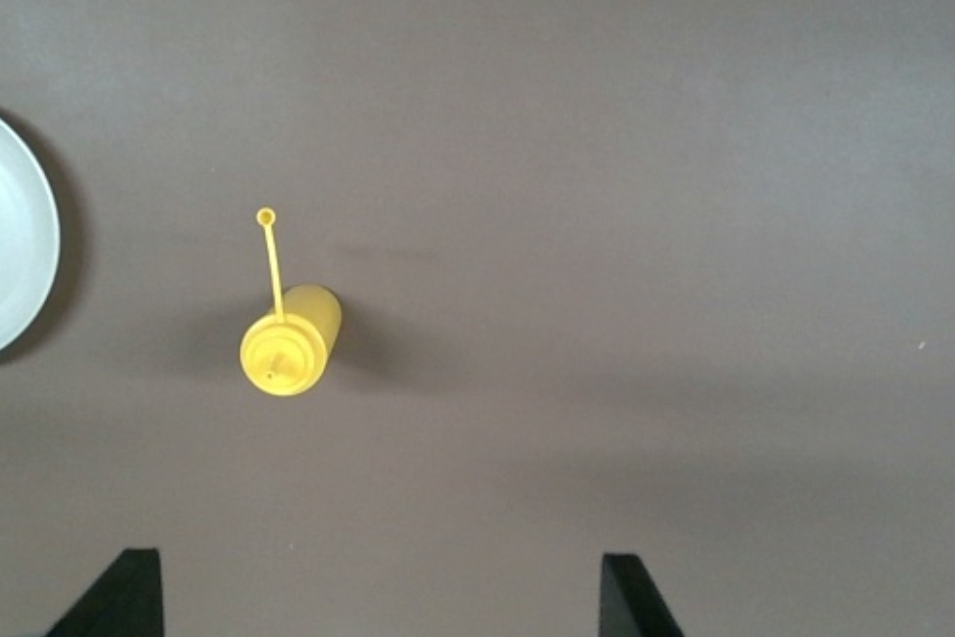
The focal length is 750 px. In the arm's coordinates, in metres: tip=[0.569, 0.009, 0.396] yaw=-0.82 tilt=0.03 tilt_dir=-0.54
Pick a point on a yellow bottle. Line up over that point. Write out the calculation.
Yellow bottle: at (287, 343)
Where the gripper would land: (404, 319)
Gap right in the picture ≈ -0.061 m
Gap up in the picture ≈ 0.009 m, ignoring height (the point only appears below the landing spot because of the viewpoint)
Picture right, in the arm's axes = (cos(yaw), sin(yaw)) = (cos(-0.82), sin(-0.82)) = (0.682, -0.731)
Picture up, in the arm's axes = (-sin(yaw), cos(yaw)) = (0.731, 0.682)
Move = gap right × picture right + gap up × picture up = -0.061 × (0.682, -0.731) + 0.009 × (0.731, 0.682) = (-0.035, 0.051) m
Goal = tip + move = (0.569, 0.009) + (-0.035, 0.051) = (0.534, 0.060) m
Distance to move = √((-0.035)² + 0.051²) = 0.062 m
Lined up already (within 0.02 m)? 0.062 ≥ 0.02, so no
